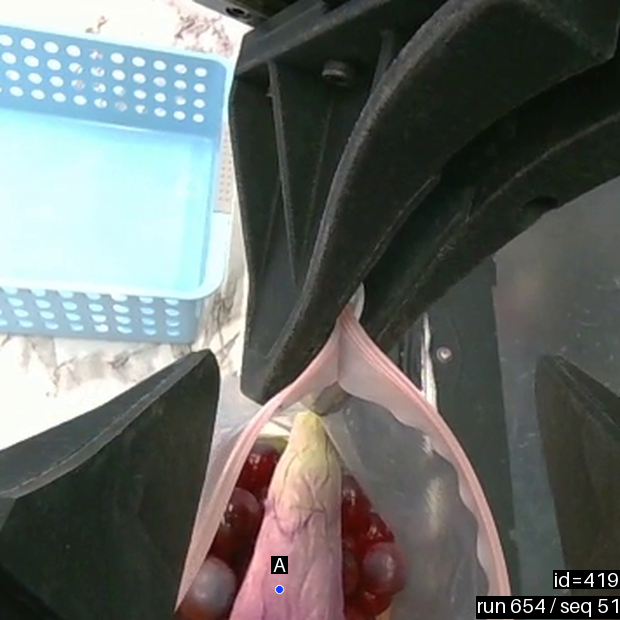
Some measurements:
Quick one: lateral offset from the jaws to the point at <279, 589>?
left: 2.9 cm

